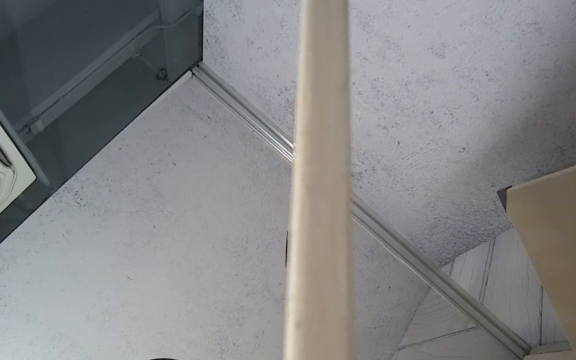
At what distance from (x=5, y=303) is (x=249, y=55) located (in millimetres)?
651

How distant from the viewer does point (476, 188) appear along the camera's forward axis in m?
0.76

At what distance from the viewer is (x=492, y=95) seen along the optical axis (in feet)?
2.10

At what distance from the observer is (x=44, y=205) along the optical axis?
85.8cm

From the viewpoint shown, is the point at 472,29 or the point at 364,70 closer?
the point at 472,29

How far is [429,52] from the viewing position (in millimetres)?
669

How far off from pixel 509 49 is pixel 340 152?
0.59m

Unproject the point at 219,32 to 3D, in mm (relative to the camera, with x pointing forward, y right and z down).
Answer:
(962, -143, -278)

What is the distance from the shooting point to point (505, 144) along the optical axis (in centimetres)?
66.8

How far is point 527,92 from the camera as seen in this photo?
1.971ft

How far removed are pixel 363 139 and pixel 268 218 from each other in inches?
9.88

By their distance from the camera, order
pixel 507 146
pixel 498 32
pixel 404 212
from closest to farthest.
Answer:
1. pixel 498 32
2. pixel 507 146
3. pixel 404 212

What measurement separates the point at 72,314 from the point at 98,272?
8.7 centimetres

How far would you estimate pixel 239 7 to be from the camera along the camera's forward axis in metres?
0.88

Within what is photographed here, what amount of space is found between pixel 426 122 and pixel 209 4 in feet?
1.63

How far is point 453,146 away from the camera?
2.425 ft

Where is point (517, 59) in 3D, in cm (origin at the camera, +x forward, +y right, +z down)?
(58.6, 30.7, -14.4)

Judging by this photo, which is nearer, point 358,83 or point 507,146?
point 507,146

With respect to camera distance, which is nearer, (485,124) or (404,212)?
(485,124)

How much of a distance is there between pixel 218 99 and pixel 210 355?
1.718ft

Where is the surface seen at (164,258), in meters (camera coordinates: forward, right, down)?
(0.849, -0.248, 0.153)

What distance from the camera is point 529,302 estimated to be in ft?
2.76

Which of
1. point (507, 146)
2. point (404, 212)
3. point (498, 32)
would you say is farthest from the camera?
point (404, 212)
